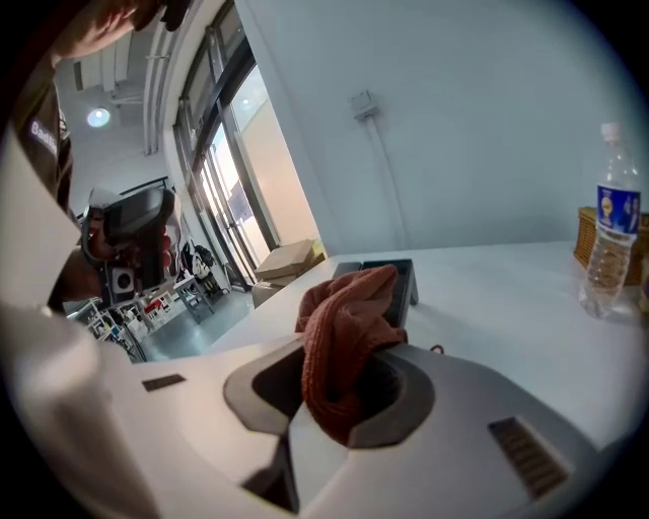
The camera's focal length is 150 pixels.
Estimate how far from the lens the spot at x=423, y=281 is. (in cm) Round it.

28

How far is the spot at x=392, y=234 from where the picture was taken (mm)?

545

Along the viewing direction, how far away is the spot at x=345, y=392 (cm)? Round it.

7

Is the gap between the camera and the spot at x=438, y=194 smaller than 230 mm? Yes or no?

no

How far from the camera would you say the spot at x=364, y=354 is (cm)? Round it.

8

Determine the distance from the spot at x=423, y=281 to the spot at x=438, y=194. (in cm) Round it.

32

